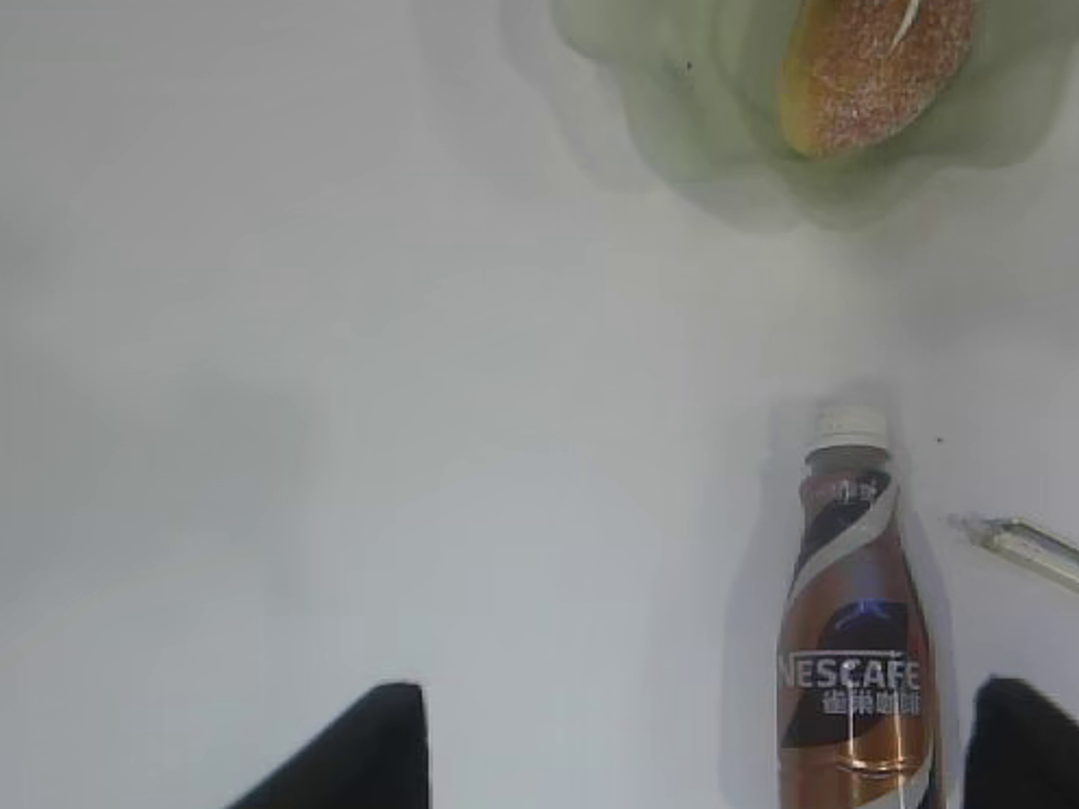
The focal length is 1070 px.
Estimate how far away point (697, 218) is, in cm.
46.0
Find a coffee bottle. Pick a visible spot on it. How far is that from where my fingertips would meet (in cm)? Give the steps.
Where the fingertips would meet: pixel (698, 757), depth ≈ 12.0 cm
Coffee bottle: pixel (858, 690), depth ≈ 36.8 cm
Ahead = object depth − fingertip depth = 36.8 − 12.0 = 24.8 cm
Right of the fingertips ≈ 6.0 cm
Down from the fingertips ≈ 4.2 cm
Distance = √(ahead² + right² + down²) = √(24.8² + 6.0² + 4.2²) = 25.9 cm
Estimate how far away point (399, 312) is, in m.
0.46
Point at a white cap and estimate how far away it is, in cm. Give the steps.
Pixel: (842, 425)
Edge pixels: (816, 428), (886, 428)
Size in the image = 886 − 816 = 70 px
True size ≈ 2.6 cm
Distance = focal length × true size / size in the image = 1070 × 2.6 / 70 = 39.7 cm
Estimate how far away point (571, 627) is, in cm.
43.4
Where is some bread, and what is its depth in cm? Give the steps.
Pixel: (873, 53)
Edge pixels: (784, 72), (953, 72)
Size in the image = 953 − 784 = 169 px
True size ≈ 6.7 cm
Distance = focal length × true size / size in the image = 1070 × 6.7 / 169 = 42.4 cm
